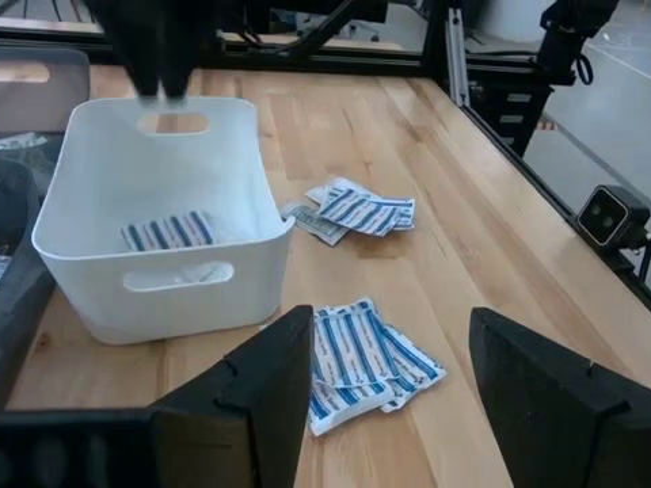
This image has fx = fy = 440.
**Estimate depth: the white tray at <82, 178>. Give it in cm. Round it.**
33 centimetres.

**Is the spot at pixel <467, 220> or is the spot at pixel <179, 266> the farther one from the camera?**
The spot at pixel <467, 220>.

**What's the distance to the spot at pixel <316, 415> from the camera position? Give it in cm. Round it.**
25 centimetres.

